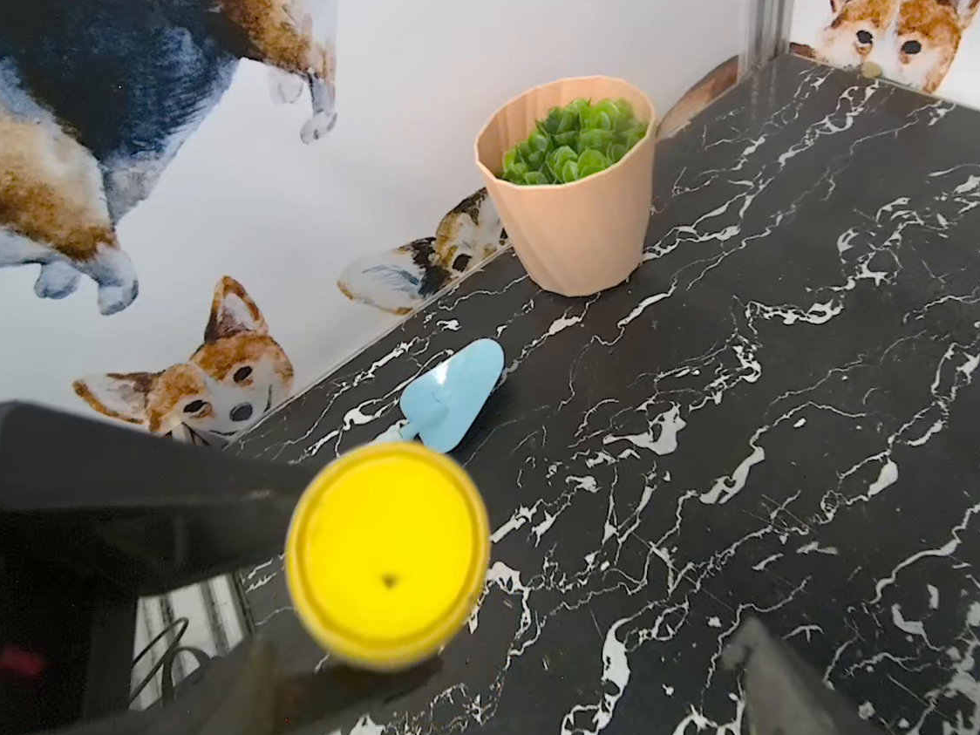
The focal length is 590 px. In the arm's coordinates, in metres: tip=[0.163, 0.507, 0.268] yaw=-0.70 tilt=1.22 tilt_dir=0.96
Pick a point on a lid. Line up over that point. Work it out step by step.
Lid: at (388, 556)
Where the gripper would land: (515, 668)
Gap right in the image ≈ -0.014 m
Gap up in the image ≈ 0.009 m
Image right, in the arm's axes = (cos(yaw), sin(yaw)) = (cos(-0.70), sin(-0.70)) = (0.765, -0.644)
Image up, in the arm's axes = (-sin(yaw), cos(yaw)) = (0.644, 0.765)
Move = gap right × image right + gap up × image up = -0.014 × (0.765, -0.644) + 0.009 × (0.644, 0.765) = (-0.005, 0.016) m
Goal = tip + move = (0.163, 0.507) + (-0.005, 0.016) = (0.158, 0.523) m
Length of the move = √((-0.005)² + 0.016²) = 0.017 m
Lined up before moving (within 0.02 m)? 0.017 < 0.02, so yes
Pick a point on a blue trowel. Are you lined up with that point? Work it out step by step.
Blue trowel: at (455, 393)
Where the gripper would land: (515, 668)
Gap right in the image ≈ -0.104 m
Gap up in the image ≈ 0.241 m
Image right, in the arm's axes = (cos(yaw), sin(yaw)) = (cos(-0.70), sin(-0.70)) = (0.765, -0.644)
Image up, in the arm's axes = (-sin(yaw), cos(yaw)) = (0.644, 0.765)
Move = gap right × image right + gap up × image up = -0.104 × (0.765, -0.644) + 0.241 × (0.644, 0.765) = (0.076, 0.251) m
Goal = tip + move = (0.163, 0.507) + (0.076, 0.251) = (0.239, 0.758) m
Length of the move = √(0.076² + 0.251²) = 0.262 m
Lined up (within 0.02 m)? 0.262 ≥ 0.02, so no
